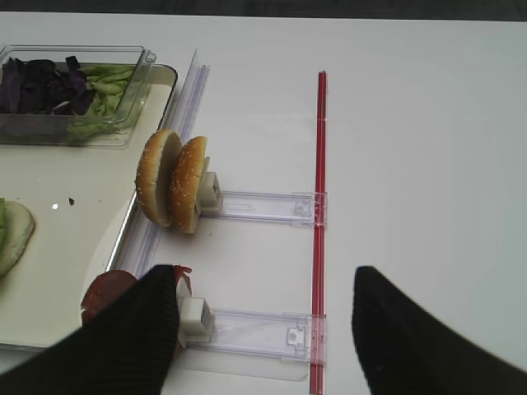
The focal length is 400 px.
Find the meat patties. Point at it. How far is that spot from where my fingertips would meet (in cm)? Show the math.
Where the fingertips would meet: pixel (265, 296), depth ~ 11.9 cm
Meat patties: pixel (111, 291), depth ~ 31.0 cm
Forward = object depth - fingertip depth = 31.0 - 11.9 = 19.1 cm
Right of the fingertips ~ -11.8 cm
Down from the fingertips ~ 4.9 cm
Distance = sqrt(forward**2 + right**2 + down**2) = sqrt(19.1**2 + (-11.8)**2 + 4.9**2) = 23.0 cm
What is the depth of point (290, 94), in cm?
52.5
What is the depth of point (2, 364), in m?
0.33
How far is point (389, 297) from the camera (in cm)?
9.5
